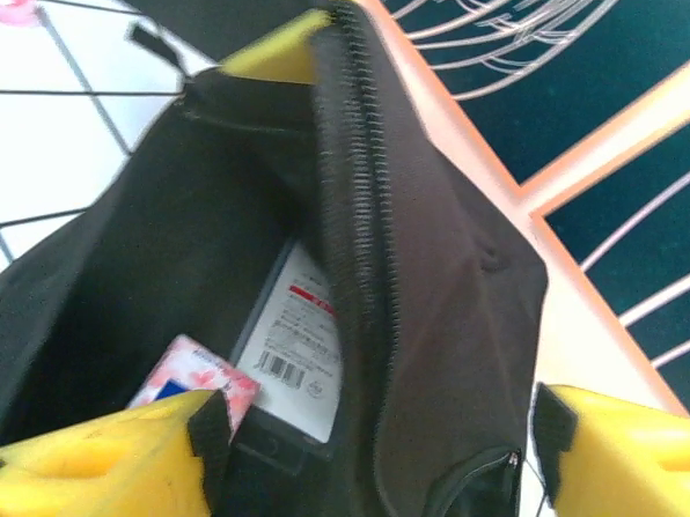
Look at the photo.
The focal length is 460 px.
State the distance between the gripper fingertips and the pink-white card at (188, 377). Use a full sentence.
From the fingertips, the distance to the pink-white card at (188, 377) comes to 159 millimetres.
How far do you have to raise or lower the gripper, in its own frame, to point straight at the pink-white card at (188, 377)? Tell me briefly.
Go 84 millimetres down.
